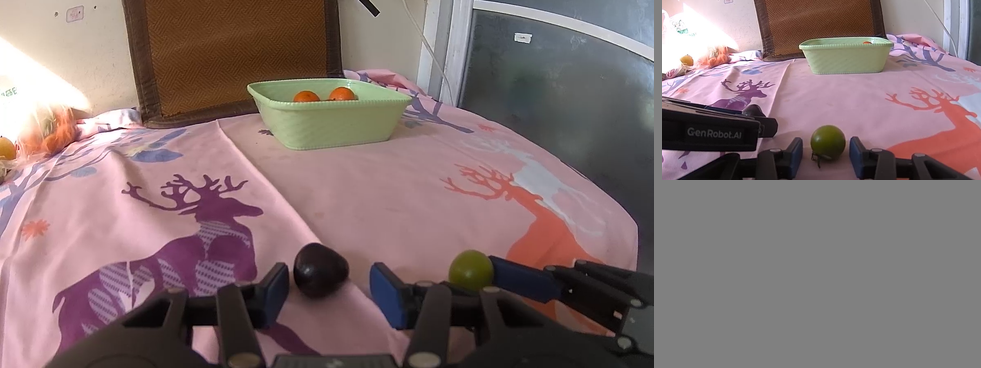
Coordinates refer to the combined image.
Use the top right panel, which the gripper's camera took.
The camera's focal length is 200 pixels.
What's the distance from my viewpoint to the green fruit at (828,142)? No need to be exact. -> 14 cm
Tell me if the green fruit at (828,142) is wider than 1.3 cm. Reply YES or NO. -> YES
